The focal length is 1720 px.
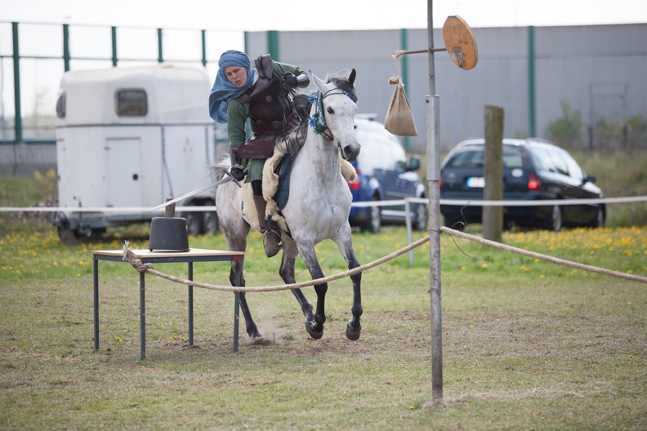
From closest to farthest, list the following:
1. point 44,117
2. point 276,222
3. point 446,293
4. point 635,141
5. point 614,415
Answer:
point 614,415 → point 276,222 → point 446,293 → point 44,117 → point 635,141

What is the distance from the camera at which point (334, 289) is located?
78.7 ft

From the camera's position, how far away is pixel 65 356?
1495cm

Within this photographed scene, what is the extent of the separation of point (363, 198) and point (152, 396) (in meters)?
23.2

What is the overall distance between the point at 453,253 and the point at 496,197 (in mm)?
1453

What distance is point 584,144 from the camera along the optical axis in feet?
170

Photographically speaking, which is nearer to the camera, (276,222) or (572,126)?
(276,222)

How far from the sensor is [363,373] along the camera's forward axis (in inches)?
528

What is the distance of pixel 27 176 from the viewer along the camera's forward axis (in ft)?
136

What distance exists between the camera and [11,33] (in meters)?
40.4

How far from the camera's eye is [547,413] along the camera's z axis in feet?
35.6

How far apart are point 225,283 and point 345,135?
10.8 meters

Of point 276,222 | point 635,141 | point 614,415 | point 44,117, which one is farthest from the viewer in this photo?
point 635,141

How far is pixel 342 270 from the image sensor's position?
26.9m

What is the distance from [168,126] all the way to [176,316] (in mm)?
16348

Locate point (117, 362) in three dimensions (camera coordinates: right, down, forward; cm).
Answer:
(-173, 123, 1443)

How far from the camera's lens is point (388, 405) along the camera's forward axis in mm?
11367

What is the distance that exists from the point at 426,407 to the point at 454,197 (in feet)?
86.9

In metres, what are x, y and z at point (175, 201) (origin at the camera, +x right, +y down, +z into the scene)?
(-1.40, -0.14, 16.30)

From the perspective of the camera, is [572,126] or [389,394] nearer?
[389,394]

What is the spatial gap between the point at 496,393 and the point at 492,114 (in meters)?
19.1

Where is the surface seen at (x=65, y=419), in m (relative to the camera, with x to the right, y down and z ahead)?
(-1.64, 1.30, 10.98)

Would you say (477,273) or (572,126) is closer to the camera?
(477,273)
